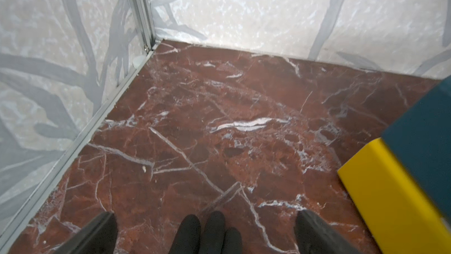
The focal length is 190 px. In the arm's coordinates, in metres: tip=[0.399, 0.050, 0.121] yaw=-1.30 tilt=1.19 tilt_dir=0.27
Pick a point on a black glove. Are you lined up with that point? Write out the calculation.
Black glove: at (200, 240)
Spot straight below the gripper: (205, 252)
Error right in the image ≈ -0.005 m
Error up in the image ≈ 0.011 m
Image right, in the arm's axes = (cos(yaw), sin(yaw)) = (cos(-1.30), sin(-1.30)) = (0.267, -0.964)
Image up, in the arm's axes = (-sin(yaw), cos(yaw)) = (0.964, 0.267)
Move = error right × image right + error up × image up = -0.005 × (0.267, -0.964) + 0.011 × (0.964, 0.267) = (0.009, 0.008) m
New position = tip + move = (0.399, 0.050) + (0.009, 0.008) = (0.408, 0.058) m
Distance to move = √(0.009² + 0.008²) = 0.012 m
Lined up (within 0.02 m)? 0.012 < 0.02, so yes
